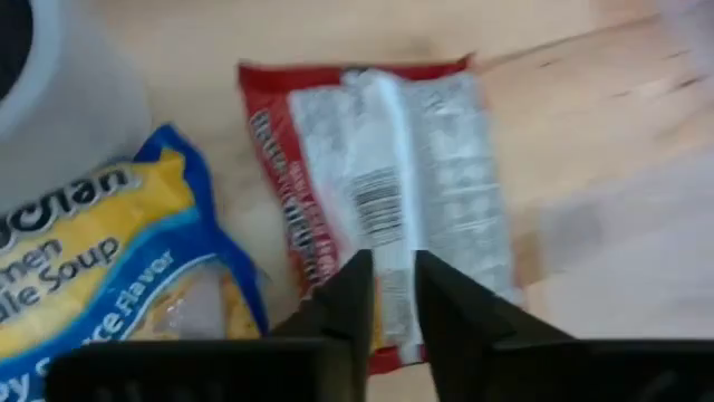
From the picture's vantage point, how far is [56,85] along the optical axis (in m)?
0.113

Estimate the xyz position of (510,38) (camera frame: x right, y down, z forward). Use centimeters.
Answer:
(9.7, -10.7, 23.1)

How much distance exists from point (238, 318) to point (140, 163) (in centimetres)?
7.3

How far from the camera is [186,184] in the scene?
145 mm

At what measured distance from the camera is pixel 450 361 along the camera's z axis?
0.074 meters

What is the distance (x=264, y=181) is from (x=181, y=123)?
0.164 feet

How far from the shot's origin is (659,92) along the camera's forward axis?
0.245 metres

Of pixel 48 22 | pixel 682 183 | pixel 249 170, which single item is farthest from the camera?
pixel 682 183

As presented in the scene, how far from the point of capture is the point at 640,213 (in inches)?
8.85

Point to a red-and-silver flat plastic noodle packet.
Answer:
(385, 190)

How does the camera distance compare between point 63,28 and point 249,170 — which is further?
point 249,170

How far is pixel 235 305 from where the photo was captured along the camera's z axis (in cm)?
13.8

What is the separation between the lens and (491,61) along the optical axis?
0.738 feet

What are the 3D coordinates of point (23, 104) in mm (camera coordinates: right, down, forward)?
(-98, -29, 104)

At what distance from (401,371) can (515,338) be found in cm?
13.6

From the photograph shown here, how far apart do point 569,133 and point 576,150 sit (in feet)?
0.038

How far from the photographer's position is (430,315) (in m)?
0.086
